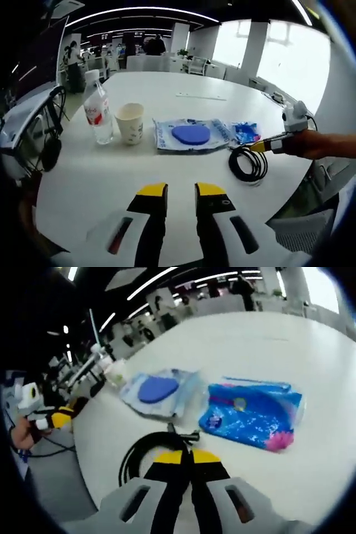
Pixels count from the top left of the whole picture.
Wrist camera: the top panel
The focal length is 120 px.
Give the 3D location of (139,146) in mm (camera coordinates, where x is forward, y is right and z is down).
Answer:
(268, -101, 32)

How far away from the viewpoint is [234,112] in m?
0.510

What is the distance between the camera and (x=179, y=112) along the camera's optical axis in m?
0.419

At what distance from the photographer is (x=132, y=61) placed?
90.4cm

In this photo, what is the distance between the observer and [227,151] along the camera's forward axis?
29.8 centimetres

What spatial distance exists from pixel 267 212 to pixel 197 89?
67.7 centimetres

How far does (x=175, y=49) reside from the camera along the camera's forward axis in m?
4.365

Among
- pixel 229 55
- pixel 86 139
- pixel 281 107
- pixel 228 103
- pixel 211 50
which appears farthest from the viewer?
pixel 211 50

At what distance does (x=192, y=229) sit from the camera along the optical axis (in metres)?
0.142

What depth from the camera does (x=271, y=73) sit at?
1.873m

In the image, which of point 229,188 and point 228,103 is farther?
point 228,103

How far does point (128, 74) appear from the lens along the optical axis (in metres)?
0.791

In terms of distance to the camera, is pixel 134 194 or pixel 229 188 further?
pixel 229 188

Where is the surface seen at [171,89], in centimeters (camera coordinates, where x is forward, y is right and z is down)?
(59.6, -5.6, -22.8)

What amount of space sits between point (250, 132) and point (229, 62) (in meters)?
3.926

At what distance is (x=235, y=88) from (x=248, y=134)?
769mm

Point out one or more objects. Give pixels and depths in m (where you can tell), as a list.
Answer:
- big white table (183, 83): 0.725 m
- water bottle (97, 111)
- paper cup (129, 123): 0.217 m
- black cable coil (249, 165)

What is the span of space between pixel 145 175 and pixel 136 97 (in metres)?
0.375
